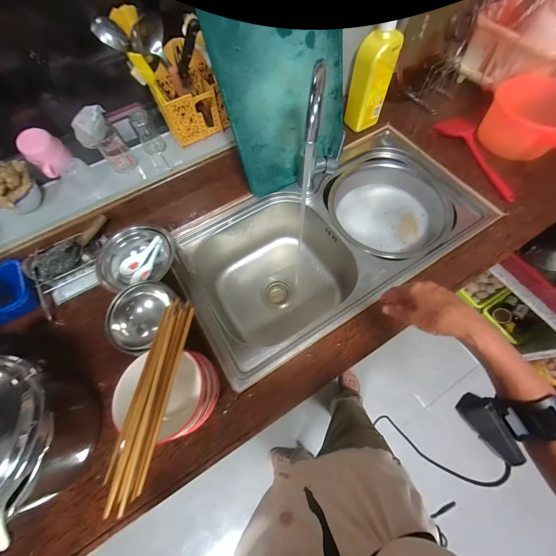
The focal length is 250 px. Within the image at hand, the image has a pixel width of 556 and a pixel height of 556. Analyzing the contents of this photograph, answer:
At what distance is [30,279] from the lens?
21.39 inches

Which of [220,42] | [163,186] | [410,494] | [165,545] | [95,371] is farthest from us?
[165,545]

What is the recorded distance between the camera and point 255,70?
1.682 feet

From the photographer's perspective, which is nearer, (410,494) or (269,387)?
(410,494)

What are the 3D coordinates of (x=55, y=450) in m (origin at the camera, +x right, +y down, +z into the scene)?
(-0.454, 0.351, 0.518)

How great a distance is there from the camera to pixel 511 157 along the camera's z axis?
0.713m

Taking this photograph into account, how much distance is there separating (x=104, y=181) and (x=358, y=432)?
31.81 inches

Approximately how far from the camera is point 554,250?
33.48 inches

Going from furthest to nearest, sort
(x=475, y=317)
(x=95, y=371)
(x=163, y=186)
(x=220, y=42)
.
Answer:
(x=163, y=186) → (x=95, y=371) → (x=220, y=42) → (x=475, y=317)

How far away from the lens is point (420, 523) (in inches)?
12.39

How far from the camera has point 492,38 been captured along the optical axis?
2.400 ft

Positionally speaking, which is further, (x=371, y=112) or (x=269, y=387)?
(x=371, y=112)

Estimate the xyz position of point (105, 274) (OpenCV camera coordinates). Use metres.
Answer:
(-0.387, -0.008, 0.570)

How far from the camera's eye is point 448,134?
74.8cm

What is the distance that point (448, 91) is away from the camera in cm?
82.4

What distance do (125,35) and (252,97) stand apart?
0.817ft

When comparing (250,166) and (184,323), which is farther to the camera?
(250,166)

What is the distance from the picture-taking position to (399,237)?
71.9 cm

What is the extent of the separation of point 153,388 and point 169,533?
120.6cm

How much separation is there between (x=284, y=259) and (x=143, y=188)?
1.524 feet

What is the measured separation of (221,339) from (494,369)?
45.1 cm

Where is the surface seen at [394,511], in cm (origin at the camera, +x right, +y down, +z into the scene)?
(14.0, 28.1, 30.5)

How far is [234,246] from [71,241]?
0.384 meters
